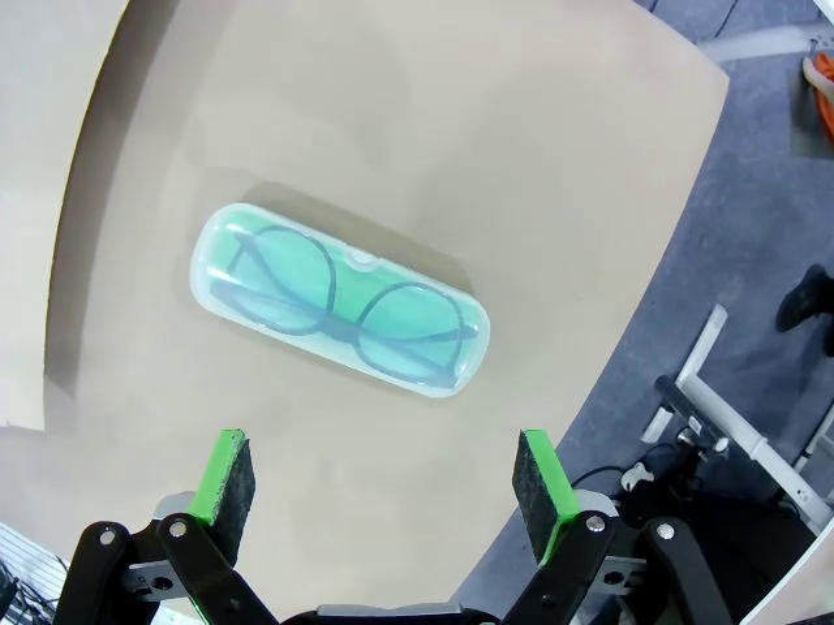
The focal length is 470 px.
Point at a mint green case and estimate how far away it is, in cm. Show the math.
Position in the image: (267, 272)
Endpoints: (197, 245), (483, 359)
Apparent size = sqrt((483 - 197)^2 + (359 - 245)^2) = 308 px
Actual size ≈ 16.5 cm
Distance from the camera = focal length * actual size / apparent size = 470 * 16.5 / 308 = 25.2 cm
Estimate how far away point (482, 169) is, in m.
0.246
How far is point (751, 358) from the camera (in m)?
1.394
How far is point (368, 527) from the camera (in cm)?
32.8
